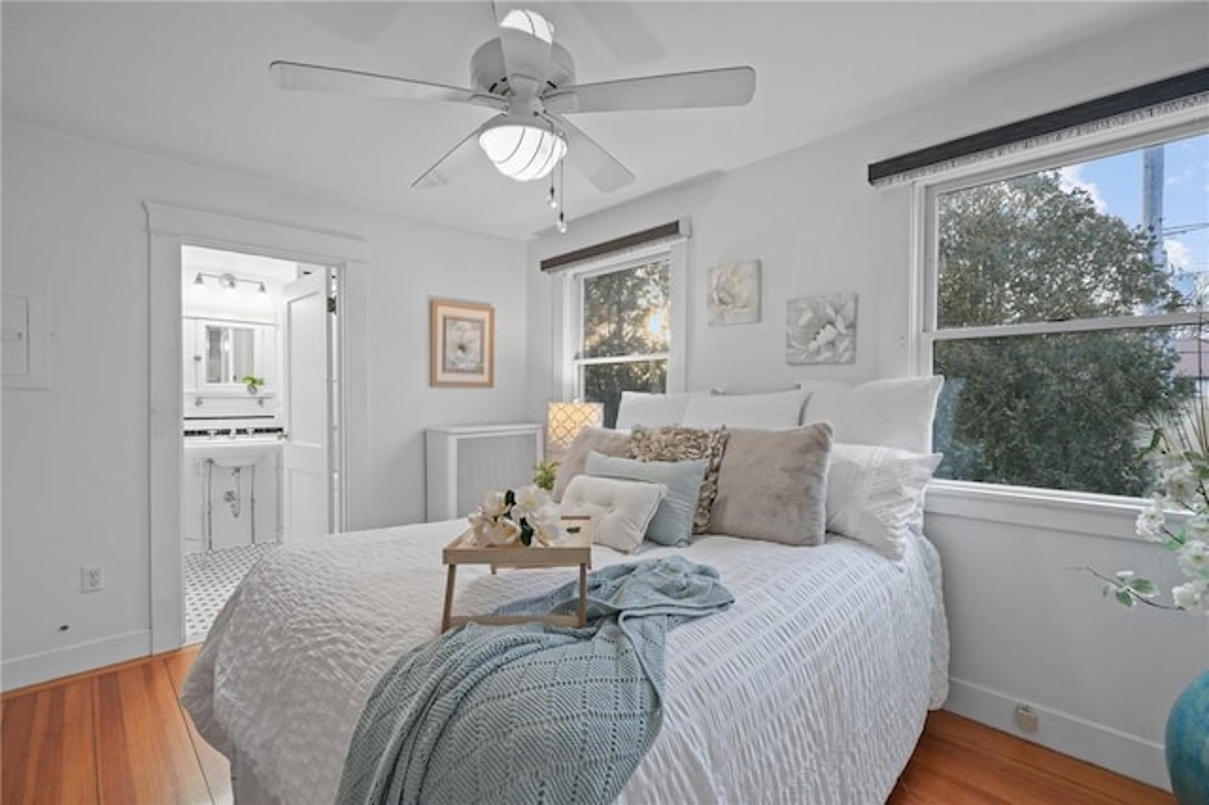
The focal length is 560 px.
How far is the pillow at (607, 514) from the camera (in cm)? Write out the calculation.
Opposite edges: (563, 493), (651, 520)
True span ≈ 31.1 cm
Apparent span = sqrt((651 - 563)^2 + (520 - 493)^2) = 92 px
Distance from the camera = focal length * true span / apparent span = 560 * 31.1 / 92 = 189.3 cm
